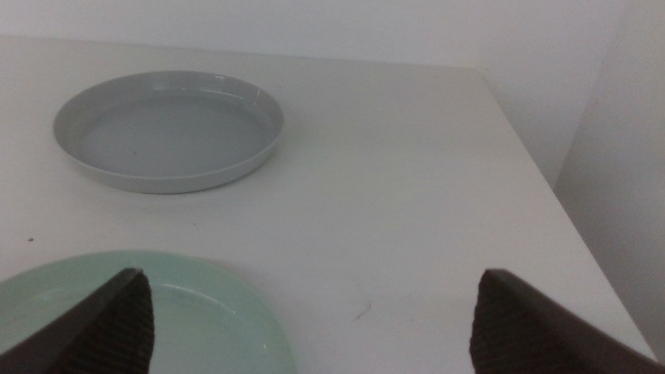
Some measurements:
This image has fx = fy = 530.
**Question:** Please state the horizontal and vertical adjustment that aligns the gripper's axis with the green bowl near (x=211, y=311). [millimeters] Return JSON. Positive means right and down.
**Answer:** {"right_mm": -50, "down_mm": 108}

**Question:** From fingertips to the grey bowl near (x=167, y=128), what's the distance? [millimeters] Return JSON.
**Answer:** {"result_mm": 369}

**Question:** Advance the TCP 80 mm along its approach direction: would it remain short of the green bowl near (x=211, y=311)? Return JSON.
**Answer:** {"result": true}

